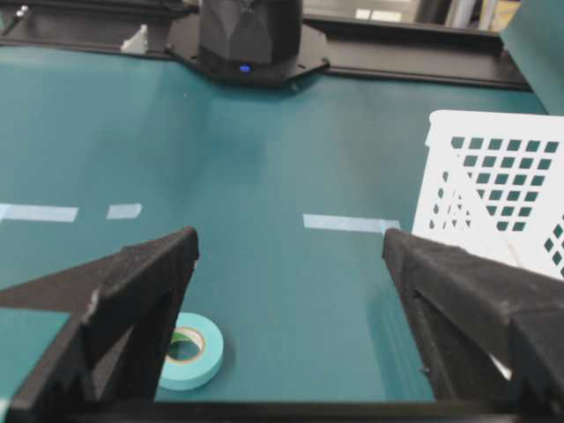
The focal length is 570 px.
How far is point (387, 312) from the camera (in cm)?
43.1
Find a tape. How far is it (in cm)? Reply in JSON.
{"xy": [182, 374], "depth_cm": 35.6}
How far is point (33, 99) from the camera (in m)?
0.610
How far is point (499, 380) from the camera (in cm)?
11.8
